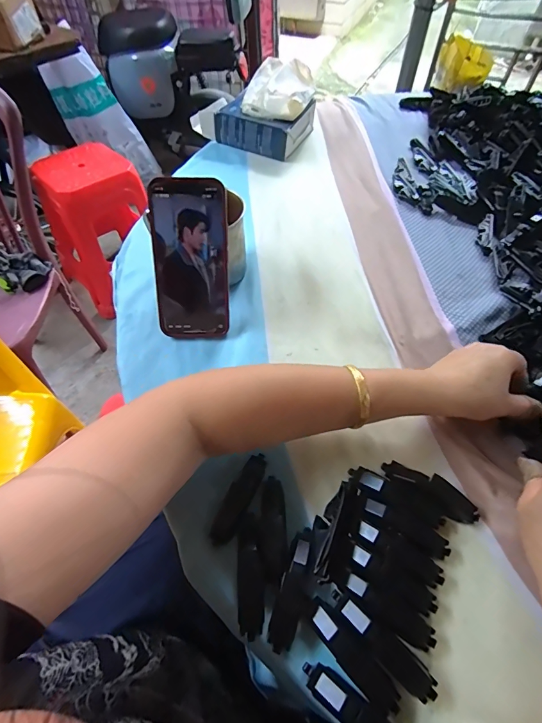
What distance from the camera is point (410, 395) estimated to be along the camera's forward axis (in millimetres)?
299

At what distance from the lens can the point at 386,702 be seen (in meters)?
0.242

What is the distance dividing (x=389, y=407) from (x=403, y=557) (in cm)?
11.3

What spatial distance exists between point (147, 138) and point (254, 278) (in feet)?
7.161

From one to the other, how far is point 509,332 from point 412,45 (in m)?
2.414

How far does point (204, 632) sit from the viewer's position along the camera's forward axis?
1.246ft

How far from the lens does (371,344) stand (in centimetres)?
41.6

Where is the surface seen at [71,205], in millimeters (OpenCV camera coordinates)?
(-706, -552, 1328)

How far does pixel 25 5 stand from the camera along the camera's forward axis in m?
1.248

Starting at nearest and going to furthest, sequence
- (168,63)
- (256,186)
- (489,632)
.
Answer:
(489,632) → (256,186) → (168,63)

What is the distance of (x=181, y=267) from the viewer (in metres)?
0.582

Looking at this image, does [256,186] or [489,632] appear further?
[256,186]

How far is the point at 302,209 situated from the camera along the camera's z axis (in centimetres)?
56.4

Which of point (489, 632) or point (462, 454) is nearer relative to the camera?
point (489, 632)

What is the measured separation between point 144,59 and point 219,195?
6.845 feet

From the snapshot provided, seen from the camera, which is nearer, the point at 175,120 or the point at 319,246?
the point at 319,246

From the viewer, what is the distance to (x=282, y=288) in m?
0.466

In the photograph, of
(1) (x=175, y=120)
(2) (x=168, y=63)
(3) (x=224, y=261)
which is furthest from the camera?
(1) (x=175, y=120)

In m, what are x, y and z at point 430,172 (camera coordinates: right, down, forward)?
(0.270, -0.320, 0.638)

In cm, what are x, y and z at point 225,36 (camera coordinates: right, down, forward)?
(-22.3, -158.1, 182.9)

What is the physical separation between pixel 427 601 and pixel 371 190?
55.2 centimetres

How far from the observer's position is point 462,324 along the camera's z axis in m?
0.435

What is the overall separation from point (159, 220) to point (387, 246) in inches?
11.95
